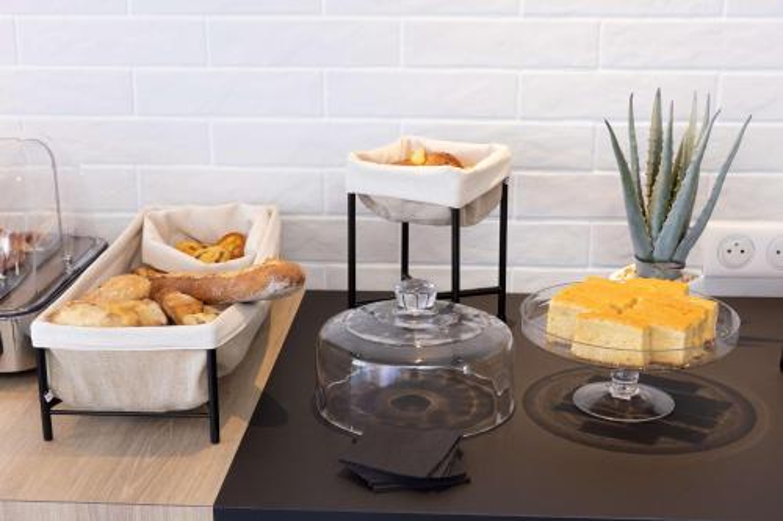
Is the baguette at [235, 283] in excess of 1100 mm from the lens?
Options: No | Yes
Yes

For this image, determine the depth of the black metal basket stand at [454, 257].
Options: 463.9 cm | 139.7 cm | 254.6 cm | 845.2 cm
254.6 cm

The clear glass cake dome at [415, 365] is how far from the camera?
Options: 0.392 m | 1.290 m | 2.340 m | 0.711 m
2.340 m

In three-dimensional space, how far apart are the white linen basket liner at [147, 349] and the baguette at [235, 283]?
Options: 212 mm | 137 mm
212 mm

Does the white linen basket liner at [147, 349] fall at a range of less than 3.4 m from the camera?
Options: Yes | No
Yes

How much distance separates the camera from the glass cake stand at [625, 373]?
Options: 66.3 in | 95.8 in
95.8 in

